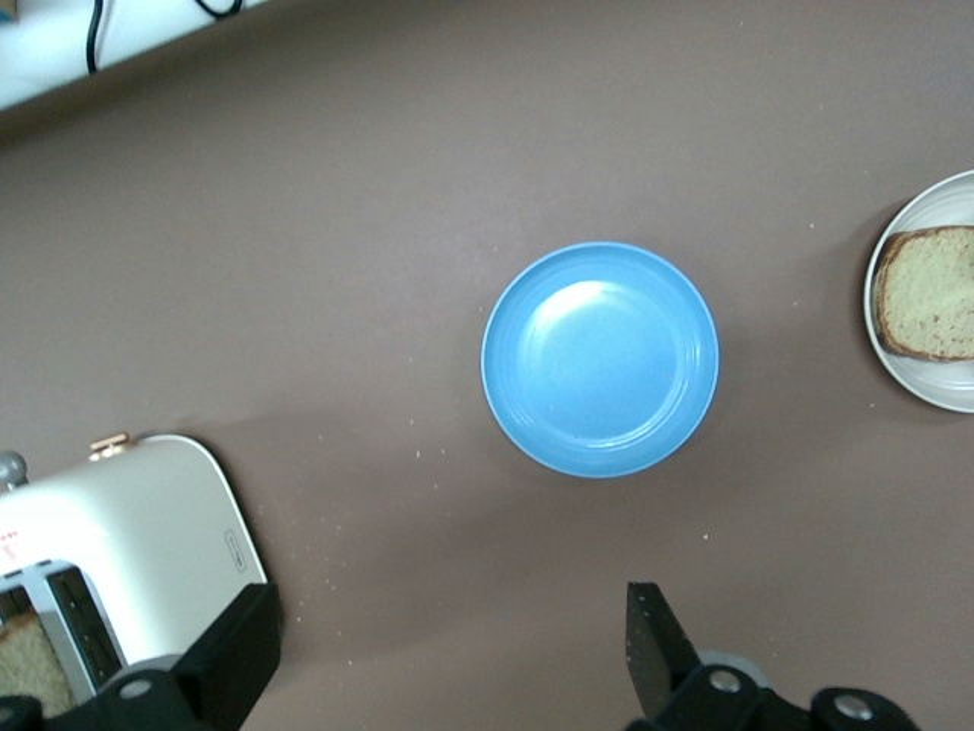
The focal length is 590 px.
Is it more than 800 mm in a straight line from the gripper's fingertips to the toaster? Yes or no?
no
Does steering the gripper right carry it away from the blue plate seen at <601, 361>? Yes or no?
no
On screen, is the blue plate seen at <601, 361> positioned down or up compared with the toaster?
up
